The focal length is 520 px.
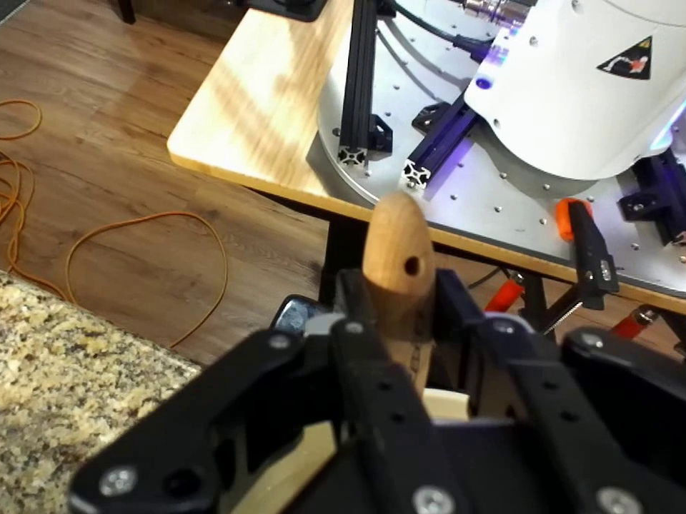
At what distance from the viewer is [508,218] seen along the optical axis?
18.63 inches

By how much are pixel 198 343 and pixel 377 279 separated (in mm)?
1234

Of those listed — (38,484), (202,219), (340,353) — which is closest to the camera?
(340,353)

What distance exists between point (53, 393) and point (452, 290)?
36.4 cm

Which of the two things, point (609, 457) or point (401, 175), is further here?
point (401, 175)

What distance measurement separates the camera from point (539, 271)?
48.6 cm

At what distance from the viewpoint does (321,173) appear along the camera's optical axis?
1.603 ft

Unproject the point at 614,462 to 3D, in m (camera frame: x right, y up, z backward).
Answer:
(0.039, -0.030, -0.078)

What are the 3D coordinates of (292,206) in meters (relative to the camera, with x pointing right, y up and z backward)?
(-0.051, 0.051, -0.525)

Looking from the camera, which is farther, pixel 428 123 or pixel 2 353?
pixel 428 123

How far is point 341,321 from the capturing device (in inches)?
5.14

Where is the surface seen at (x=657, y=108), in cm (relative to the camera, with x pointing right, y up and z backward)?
(24.2, 11.5, -42.3)

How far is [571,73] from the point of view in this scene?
1.348ft

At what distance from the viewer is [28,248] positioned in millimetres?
1403

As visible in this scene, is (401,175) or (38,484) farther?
(401,175)

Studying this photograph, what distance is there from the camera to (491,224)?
0.468m

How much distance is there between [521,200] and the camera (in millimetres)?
485

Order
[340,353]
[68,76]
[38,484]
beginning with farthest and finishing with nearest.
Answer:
[68,76], [38,484], [340,353]

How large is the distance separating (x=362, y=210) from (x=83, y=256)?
1185mm

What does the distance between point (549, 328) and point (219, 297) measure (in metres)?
1.038

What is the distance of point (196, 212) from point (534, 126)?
1221mm

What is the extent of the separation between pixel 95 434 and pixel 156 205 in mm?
1230

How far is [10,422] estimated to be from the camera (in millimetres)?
379
